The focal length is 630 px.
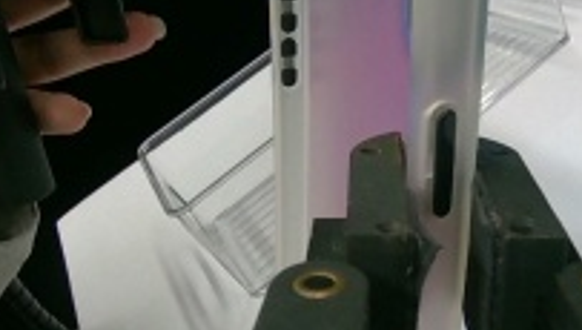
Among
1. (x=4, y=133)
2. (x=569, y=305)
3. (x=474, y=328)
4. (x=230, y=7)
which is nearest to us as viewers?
(x=569, y=305)

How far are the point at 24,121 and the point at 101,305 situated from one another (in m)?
0.204

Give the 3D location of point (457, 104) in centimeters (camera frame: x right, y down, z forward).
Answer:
(2.4, -0.8, 8.6)

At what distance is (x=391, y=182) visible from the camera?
89 mm

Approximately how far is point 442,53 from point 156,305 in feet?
1.118

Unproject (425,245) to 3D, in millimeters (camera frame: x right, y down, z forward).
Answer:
(20, 12, 90)

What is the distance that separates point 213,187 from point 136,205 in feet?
0.667

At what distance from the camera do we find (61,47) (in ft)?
0.833

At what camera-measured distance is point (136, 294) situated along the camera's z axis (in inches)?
16.27

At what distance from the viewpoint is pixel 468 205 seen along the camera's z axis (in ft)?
0.296

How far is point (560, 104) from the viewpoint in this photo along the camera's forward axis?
326 millimetres

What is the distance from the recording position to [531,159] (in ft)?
1.014

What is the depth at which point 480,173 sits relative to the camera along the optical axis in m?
0.091

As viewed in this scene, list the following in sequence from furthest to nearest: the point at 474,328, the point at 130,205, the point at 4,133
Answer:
the point at 130,205
the point at 4,133
the point at 474,328

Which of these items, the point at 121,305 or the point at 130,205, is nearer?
the point at 121,305

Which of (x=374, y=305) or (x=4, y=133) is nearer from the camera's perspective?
(x=374, y=305)

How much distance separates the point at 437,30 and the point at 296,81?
0.103m

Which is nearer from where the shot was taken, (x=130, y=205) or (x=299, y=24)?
(x=299, y=24)

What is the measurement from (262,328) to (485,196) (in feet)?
0.124

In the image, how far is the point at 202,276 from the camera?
38.9 cm

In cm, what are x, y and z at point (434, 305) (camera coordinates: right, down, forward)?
(2.2, 2.2, 9.5)

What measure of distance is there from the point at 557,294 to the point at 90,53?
8.74 inches

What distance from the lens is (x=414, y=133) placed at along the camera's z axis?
0.089 metres
